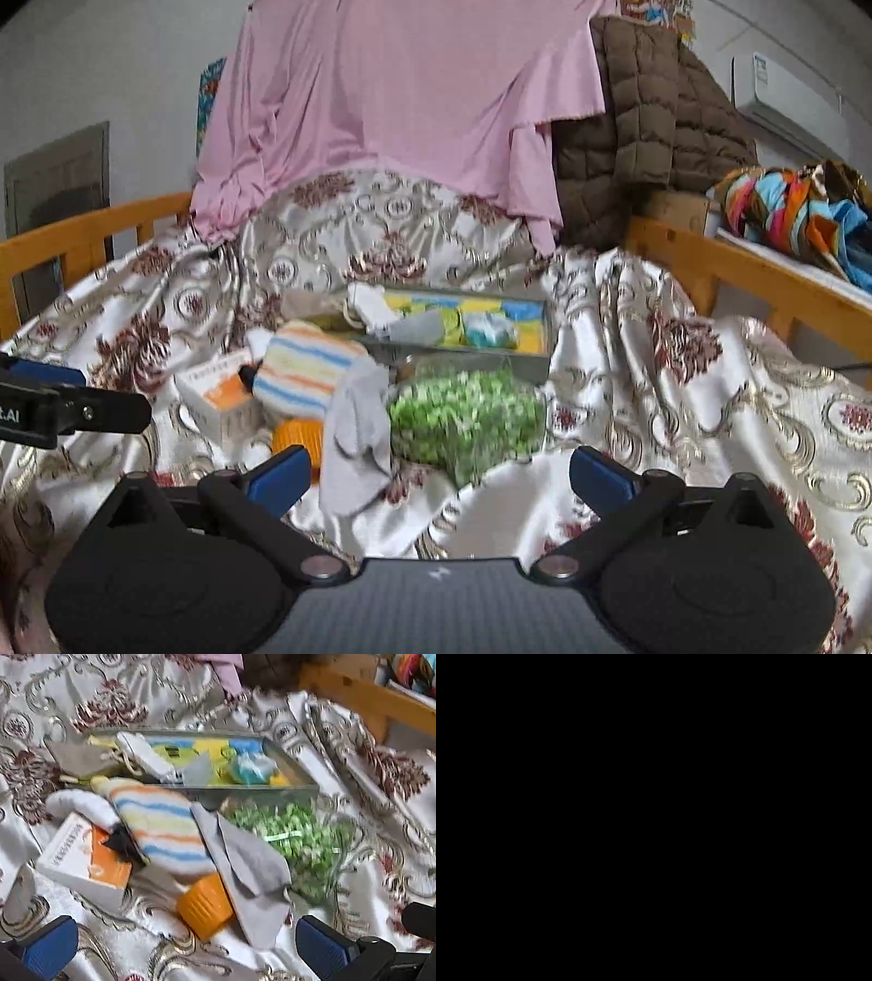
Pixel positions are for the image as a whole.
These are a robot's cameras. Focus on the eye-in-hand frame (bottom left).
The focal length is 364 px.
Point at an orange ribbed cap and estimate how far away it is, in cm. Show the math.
Pixel: (205, 906)
Endpoints: (191, 885), (224, 927)
Span in pixels = sqrt((224 - 191)^2 + (927 - 885)^2) = 53 px
True span: about 4.4 cm
Distance from the camera = focal length * true span / span in pixels = 364 * 4.4 / 53 = 30.2 cm
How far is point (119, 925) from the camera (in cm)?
23.6
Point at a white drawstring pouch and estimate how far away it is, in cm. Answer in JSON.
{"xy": [145, 756], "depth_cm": 50.4}
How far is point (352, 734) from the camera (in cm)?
63.3
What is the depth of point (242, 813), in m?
0.42
